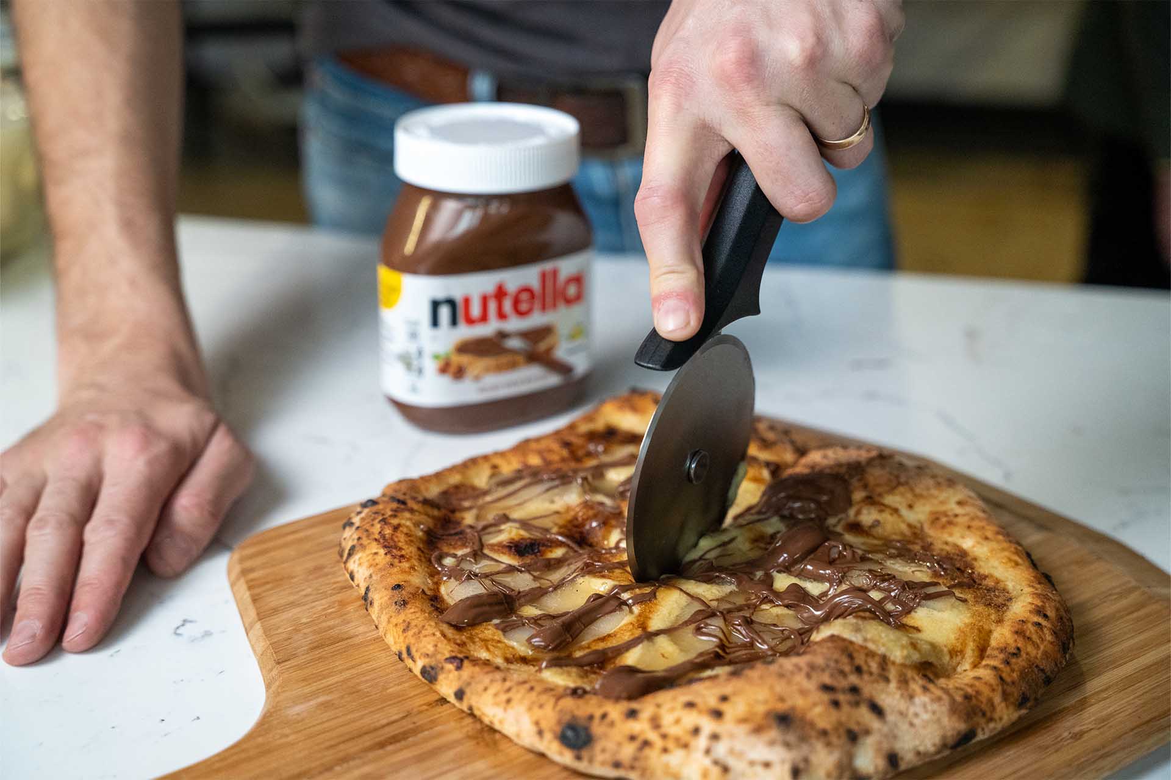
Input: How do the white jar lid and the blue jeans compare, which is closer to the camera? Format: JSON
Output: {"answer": "white jar lid"}
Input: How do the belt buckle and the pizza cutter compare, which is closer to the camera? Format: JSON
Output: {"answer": "pizza cutter"}
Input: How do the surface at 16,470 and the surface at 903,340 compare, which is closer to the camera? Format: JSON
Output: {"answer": "surface at 16,470"}
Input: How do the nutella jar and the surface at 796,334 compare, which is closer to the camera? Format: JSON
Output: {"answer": "nutella jar"}
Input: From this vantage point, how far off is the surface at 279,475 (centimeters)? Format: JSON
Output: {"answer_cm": 79.8}
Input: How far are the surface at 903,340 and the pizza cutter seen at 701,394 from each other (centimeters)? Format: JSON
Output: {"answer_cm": 31.3}
